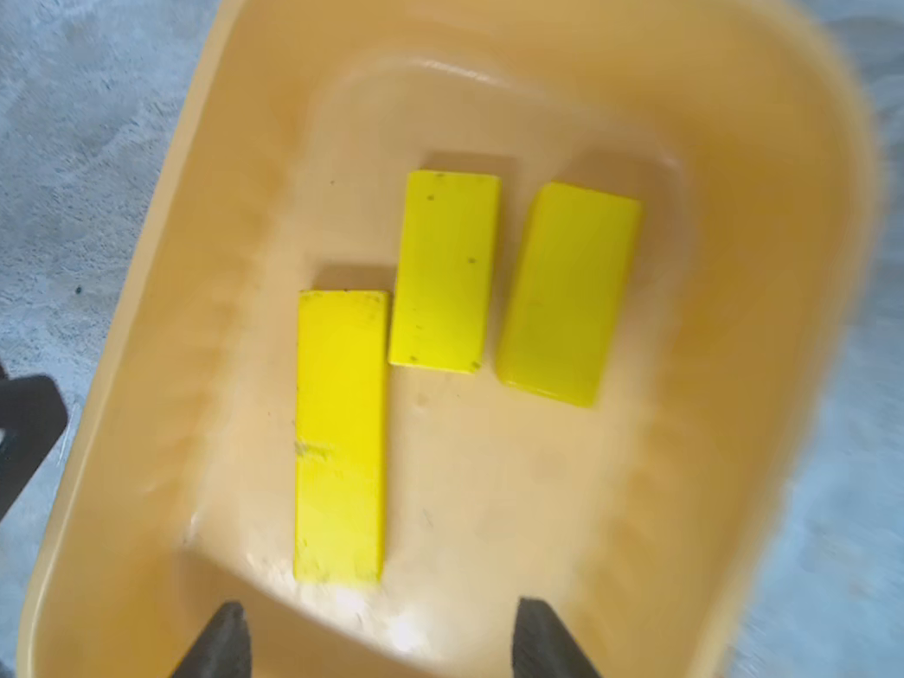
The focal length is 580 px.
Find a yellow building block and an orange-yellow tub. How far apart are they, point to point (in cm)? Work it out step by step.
Yellow building block: pixel (339, 318), depth ≈ 19.3 cm
Orange-yellow tub: pixel (448, 30), depth ≈ 18.7 cm
Offset across the image ≈ 9.4 cm
Depth offset = 19.3 − 18.7 = 0.6 cm
Total distance = √(offset across the image² + depth offset²) = √(9.4² + 0.6²) = 9.4 cm
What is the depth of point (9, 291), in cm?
23.3
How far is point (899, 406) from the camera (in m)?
0.183
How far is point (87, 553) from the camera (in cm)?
16.5
